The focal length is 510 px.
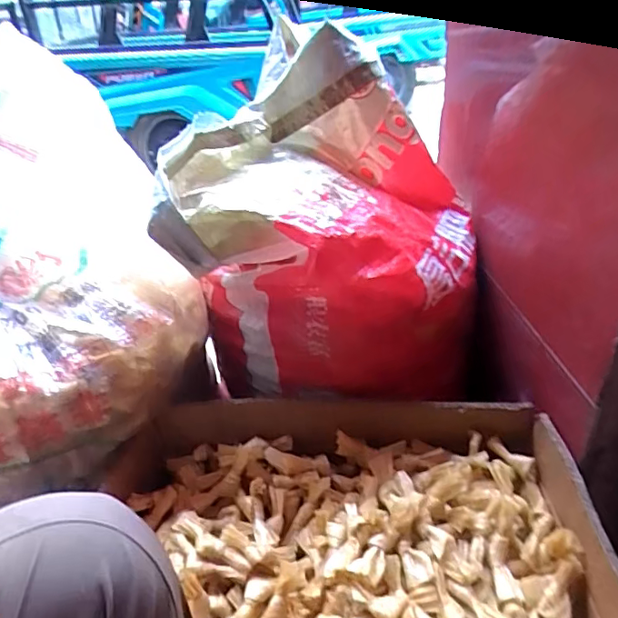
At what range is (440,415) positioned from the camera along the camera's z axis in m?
0.55

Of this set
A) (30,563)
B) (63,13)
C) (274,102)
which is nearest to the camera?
(30,563)

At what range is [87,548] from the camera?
274mm

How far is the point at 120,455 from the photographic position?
1.730 feet

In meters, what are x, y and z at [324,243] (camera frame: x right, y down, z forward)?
(0.014, -0.059, 0.459)

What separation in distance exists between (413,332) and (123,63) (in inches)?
54.43

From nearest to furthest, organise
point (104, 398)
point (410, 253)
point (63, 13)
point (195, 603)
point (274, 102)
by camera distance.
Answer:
point (195, 603) → point (104, 398) → point (410, 253) → point (274, 102) → point (63, 13)

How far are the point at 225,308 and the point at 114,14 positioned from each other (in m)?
1.30

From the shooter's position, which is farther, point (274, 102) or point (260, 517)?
point (274, 102)

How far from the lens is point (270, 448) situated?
22.50 inches

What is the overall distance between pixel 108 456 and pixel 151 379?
91 mm

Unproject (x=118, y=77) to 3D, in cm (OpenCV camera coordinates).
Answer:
(-58.3, -70.8, 157.5)

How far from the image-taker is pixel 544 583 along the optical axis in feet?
1.48

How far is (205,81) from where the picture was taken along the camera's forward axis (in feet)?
5.29

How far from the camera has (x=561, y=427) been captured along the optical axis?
1.704 ft

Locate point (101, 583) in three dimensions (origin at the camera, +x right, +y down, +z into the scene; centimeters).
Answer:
(-10.8, 14.3, 26.7)

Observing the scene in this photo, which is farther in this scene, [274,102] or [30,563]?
[274,102]

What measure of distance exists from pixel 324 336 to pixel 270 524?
0.643 feet

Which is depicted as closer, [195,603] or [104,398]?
[195,603]

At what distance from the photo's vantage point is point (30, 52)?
1.547 feet

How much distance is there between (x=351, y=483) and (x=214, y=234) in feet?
0.97

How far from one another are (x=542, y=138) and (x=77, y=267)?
0.56 m

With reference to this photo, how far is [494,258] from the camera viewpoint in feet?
2.07
